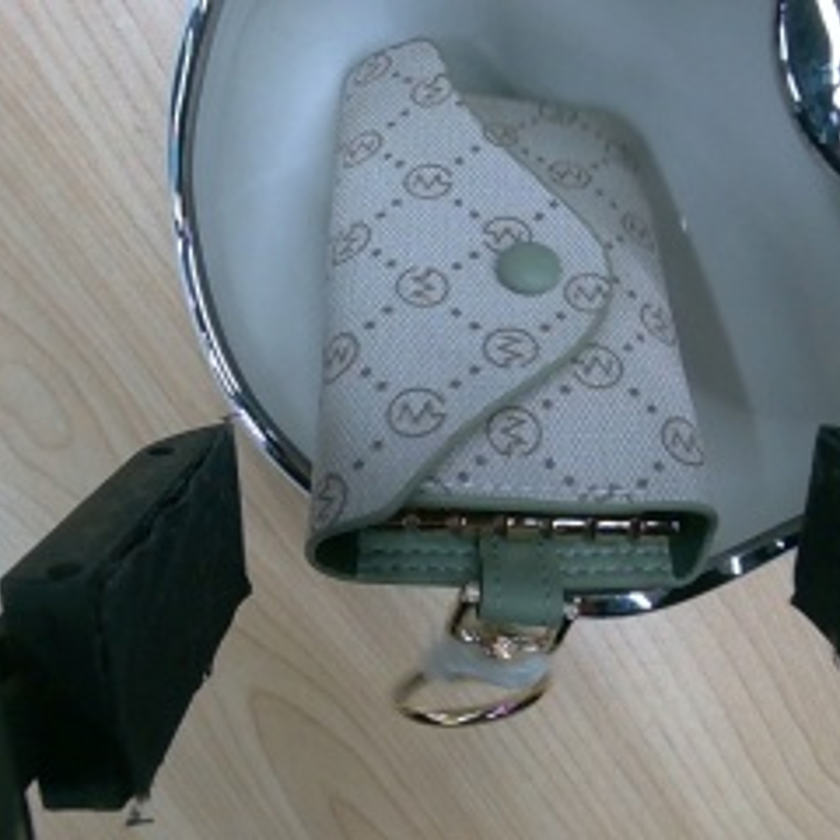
### How wide is the grey patterned key pouch @ (512, 456), for grasping purposes, in m? Return JSON.
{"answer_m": 0.058}

### Which one is more in the foreground, the grey patterned key pouch @ (512, 456) or the white bowl @ (820, 113)? Return JSON.
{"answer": "white bowl"}

